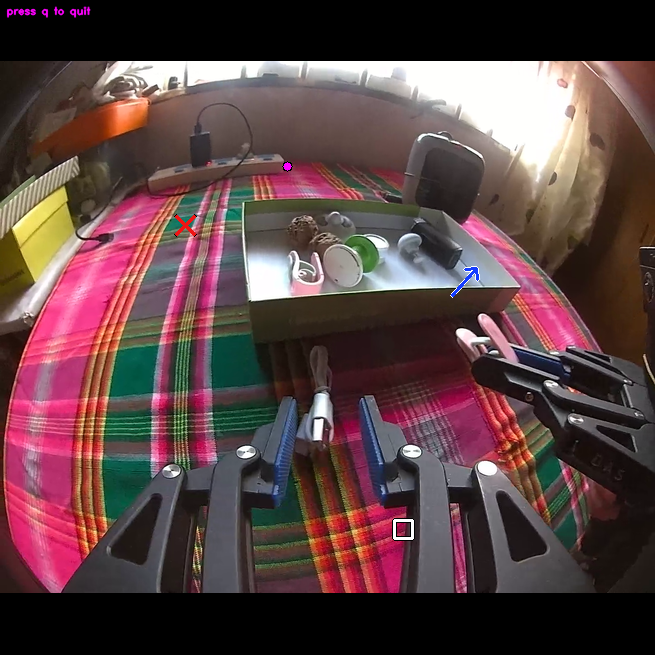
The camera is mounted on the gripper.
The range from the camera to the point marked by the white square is 3.8 inches.
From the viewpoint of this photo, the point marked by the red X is 9.2 inches away.
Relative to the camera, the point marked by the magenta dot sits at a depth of 16.7 inches.
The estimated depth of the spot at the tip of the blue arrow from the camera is 9.4 inches.
